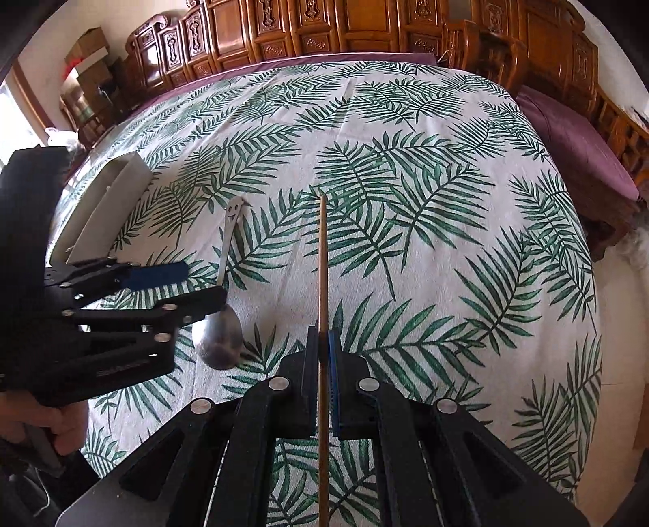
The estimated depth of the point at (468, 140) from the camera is 9.0 inches.
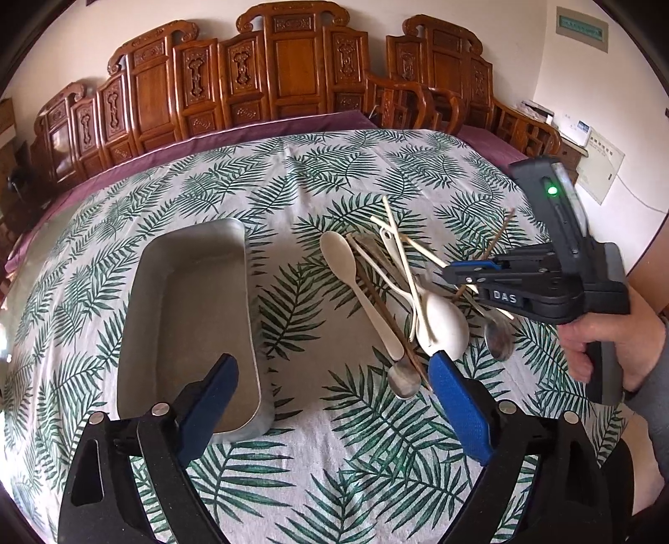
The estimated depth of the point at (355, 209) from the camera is 13.6 inches.
